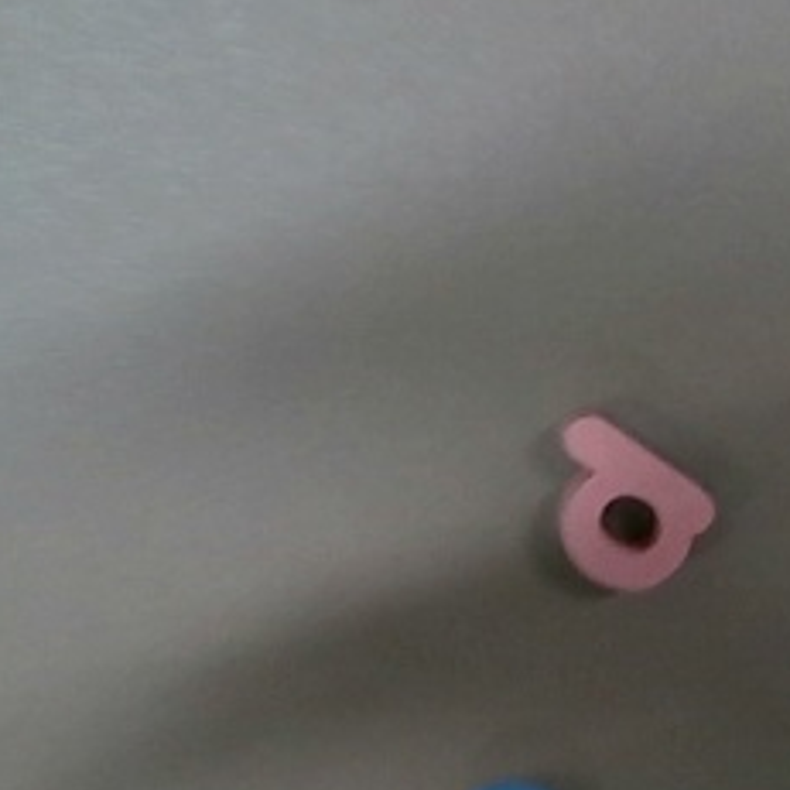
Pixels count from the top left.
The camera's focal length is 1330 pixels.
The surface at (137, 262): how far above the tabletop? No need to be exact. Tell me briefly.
It's 0cm up.
